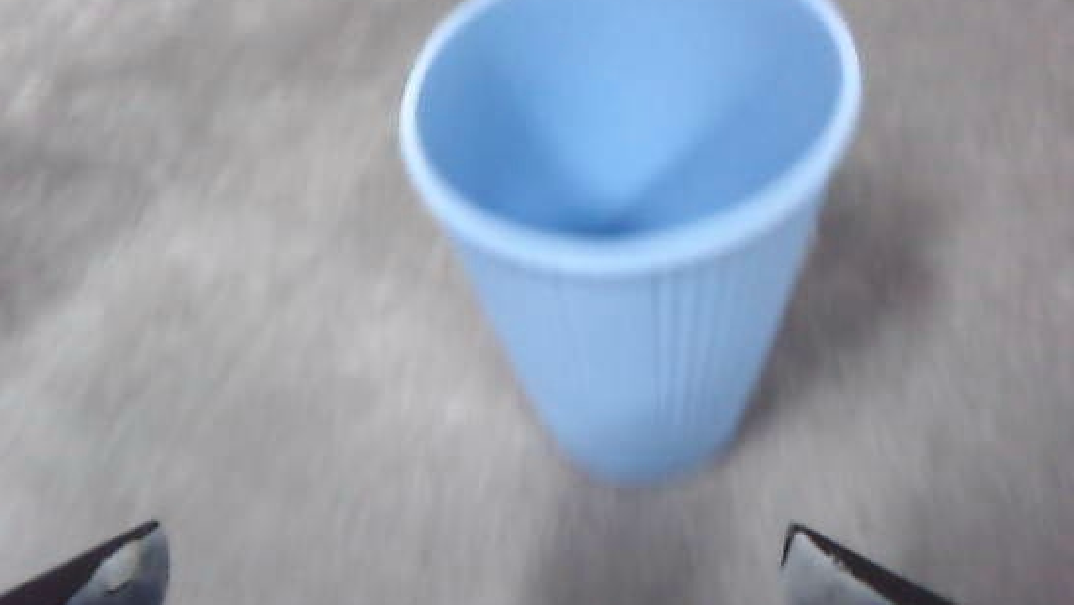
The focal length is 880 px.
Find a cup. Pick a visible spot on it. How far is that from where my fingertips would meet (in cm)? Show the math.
Where the fingertips would meet: pixel (478, 545), depth ~ 13.4 cm
Cup: pixel (626, 124), depth ~ 20.9 cm
Ahead = object depth - fingertip depth = 20.9 - 13.4 = 7.5 cm
Right of the fingertips ~ 3.5 cm
Down from the fingertips ~ -8.5 cm
Distance = sqrt(ahead**2 + right**2 + down**2) = sqrt(7.5**2 + 3.5**2 + (-8.5)**2) = 11.9 cm
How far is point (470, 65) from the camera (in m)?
0.180
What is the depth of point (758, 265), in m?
0.151
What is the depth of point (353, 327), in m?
0.279
